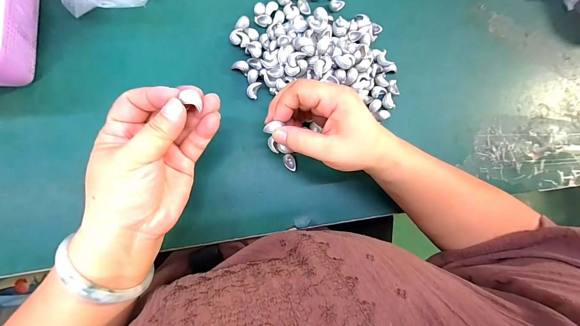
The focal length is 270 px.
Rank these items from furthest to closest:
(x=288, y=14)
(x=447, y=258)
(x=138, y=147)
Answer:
(x=288, y=14) → (x=447, y=258) → (x=138, y=147)

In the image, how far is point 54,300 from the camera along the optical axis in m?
0.189

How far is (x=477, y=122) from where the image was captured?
343 millimetres

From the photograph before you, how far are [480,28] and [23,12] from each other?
1.700ft

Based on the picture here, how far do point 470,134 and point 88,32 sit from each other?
18.20 inches

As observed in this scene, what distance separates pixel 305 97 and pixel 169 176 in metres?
0.127

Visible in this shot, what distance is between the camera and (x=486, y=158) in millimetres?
338

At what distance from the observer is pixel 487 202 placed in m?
0.264

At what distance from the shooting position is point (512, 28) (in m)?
0.359

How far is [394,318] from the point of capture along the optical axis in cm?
16.5

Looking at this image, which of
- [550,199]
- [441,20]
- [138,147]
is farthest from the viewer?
[550,199]

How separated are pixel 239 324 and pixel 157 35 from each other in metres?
0.302

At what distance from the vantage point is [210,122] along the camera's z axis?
0.672ft

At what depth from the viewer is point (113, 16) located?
294 millimetres

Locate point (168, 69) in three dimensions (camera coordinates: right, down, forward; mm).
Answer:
(-137, -106, 302)

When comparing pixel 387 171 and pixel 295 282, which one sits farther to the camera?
pixel 387 171

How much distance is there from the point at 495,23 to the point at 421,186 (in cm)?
28.2

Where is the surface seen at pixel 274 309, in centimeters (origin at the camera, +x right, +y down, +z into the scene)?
(-1.0, 9.7, 17.6)

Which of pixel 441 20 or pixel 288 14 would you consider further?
pixel 441 20

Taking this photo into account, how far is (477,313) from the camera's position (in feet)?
0.551

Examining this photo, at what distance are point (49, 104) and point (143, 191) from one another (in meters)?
0.201

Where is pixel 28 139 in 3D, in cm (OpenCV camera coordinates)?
(-26.7, -2.4, 27.3)

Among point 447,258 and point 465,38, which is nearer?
point 447,258
